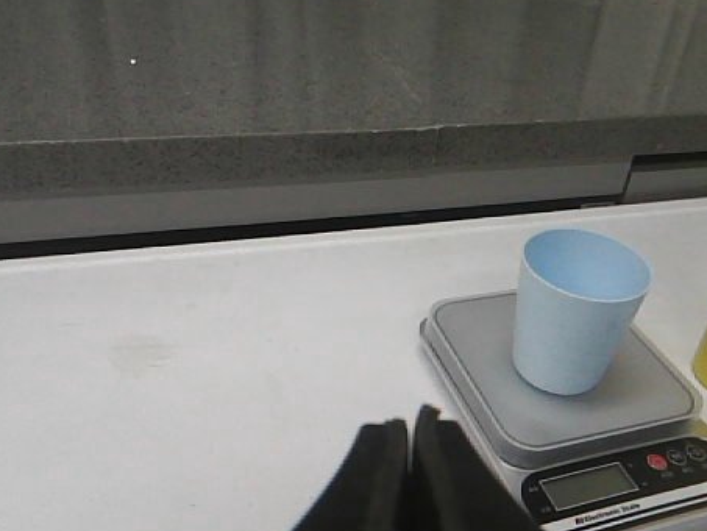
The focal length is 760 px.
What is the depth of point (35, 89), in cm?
60.8
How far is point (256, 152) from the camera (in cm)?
59.4
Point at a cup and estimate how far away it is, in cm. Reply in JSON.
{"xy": [582, 281], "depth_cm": 47.7}
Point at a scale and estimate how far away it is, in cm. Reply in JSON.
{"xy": [617, 469], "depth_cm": 44.9}
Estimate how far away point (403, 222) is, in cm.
70.4
